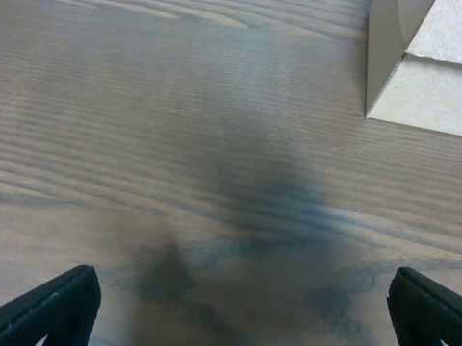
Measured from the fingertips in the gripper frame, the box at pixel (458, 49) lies twelve centimetres to the right, six centimetres up and eleven centimetres forward.
